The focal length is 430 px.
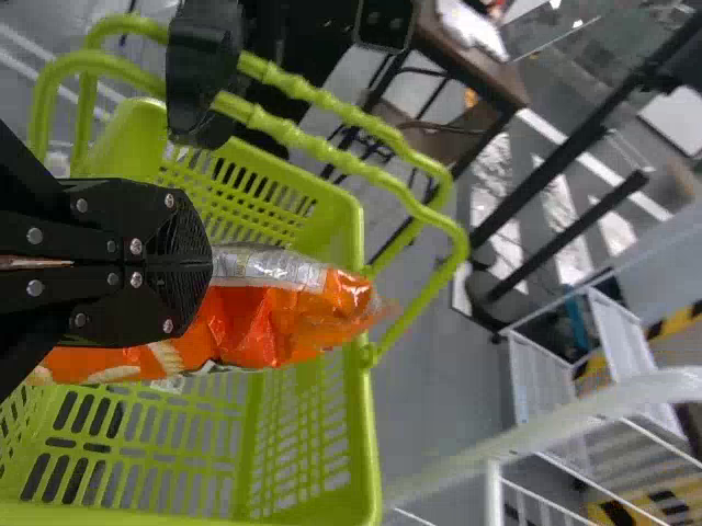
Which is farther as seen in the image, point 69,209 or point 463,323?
point 463,323

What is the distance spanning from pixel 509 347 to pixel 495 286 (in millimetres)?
364

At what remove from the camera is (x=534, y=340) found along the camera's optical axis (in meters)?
2.186

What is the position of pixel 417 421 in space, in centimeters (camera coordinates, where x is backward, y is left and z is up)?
(-152.1, -21.7, -57.0)

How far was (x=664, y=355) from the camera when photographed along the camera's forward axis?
1.699 metres

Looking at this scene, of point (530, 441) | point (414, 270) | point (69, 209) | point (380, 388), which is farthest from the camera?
point (414, 270)

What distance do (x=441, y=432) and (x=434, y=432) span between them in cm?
3.0

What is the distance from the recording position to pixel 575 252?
3150 millimetres

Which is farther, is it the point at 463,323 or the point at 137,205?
the point at 463,323

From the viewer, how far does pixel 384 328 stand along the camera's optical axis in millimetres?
1727

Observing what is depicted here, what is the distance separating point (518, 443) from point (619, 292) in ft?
6.914

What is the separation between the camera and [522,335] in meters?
2.150

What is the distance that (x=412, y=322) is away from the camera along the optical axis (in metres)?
1.833

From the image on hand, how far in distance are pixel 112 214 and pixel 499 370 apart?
1.987m

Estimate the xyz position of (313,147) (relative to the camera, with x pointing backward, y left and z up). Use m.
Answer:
(-0.244, 0.024, 0.064)

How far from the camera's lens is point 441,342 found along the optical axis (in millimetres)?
1840

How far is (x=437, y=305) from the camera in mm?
1989

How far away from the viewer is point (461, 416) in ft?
5.348

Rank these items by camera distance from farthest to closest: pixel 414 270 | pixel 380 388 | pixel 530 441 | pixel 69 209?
pixel 414 270
pixel 380 388
pixel 530 441
pixel 69 209

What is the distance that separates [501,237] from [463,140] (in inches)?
46.42

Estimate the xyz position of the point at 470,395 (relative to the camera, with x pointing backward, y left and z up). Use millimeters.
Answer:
(-1729, -457, -542)

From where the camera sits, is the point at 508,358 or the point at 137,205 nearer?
the point at 137,205

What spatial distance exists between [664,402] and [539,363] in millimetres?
1870
